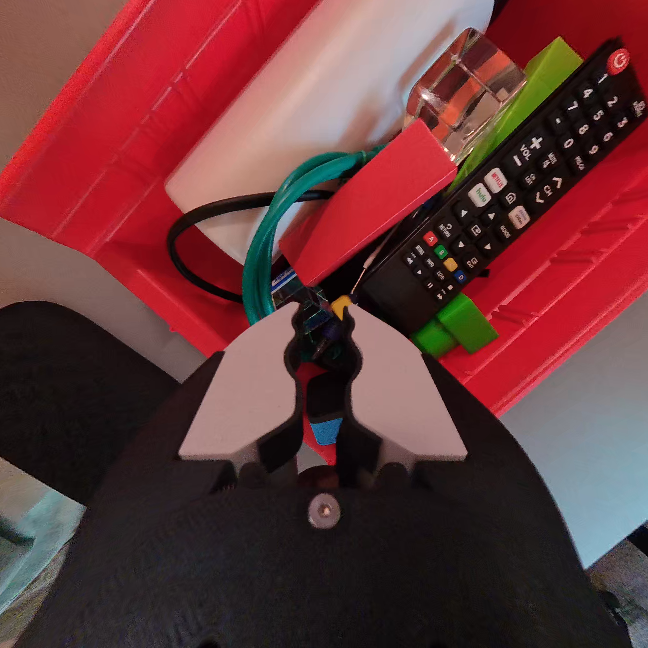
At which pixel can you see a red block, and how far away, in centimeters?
(367,211), 13.3 centimeters

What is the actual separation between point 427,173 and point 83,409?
0.276m

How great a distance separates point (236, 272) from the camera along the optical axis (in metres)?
0.208

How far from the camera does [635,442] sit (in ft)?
0.818

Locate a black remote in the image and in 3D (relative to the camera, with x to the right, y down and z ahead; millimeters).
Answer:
(508,192), at (93, -66, 137)

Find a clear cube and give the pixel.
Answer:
(463, 91)

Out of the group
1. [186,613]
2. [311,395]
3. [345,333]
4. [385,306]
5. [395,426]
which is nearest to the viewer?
[186,613]

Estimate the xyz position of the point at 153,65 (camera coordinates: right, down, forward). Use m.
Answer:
(-0.068, -0.103, 0.109)

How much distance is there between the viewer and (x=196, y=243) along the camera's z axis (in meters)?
0.201

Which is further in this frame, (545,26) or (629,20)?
(545,26)

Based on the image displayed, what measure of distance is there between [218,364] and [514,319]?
156 millimetres

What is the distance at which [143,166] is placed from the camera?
0.453ft

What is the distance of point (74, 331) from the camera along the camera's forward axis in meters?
0.198

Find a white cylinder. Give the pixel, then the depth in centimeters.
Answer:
[314,104], 12.6 centimeters

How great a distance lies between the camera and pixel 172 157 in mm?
147

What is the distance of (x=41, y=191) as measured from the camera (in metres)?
0.112

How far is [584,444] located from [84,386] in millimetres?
424

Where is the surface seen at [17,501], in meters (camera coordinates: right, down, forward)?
(-0.307, 0.177, 0.272)

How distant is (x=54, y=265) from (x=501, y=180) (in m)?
0.301

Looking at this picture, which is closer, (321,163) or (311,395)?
(321,163)

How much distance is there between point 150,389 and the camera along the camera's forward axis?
0.207 m

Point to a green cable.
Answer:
(266, 245)

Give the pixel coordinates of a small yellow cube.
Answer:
(341,306)
